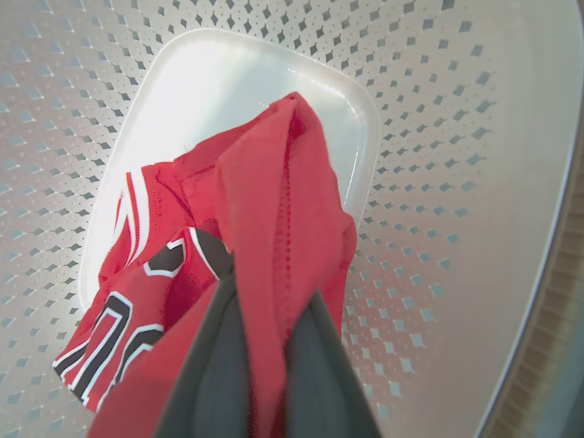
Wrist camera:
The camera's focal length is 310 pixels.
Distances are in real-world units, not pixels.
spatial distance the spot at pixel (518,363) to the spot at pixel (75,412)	0.224m
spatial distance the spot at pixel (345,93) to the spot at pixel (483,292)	0.163m
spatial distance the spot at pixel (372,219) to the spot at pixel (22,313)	0.236m
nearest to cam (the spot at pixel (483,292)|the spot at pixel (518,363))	the spot at pixel (518,363)
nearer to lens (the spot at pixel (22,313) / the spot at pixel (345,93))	the spot at pixel (22,313)
